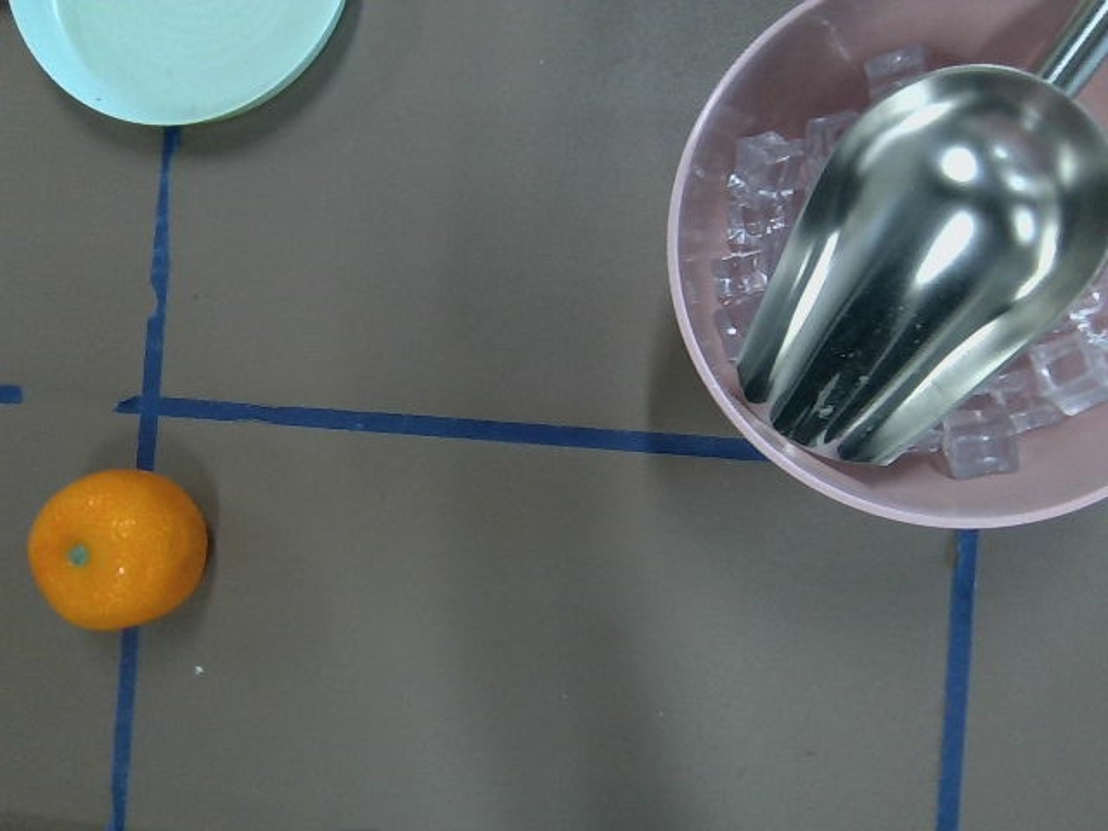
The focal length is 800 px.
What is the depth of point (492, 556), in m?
0.392
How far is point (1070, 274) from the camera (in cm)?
27.4
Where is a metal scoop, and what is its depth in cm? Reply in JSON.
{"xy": [947, 238], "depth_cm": 28.5}
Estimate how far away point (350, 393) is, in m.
0.402
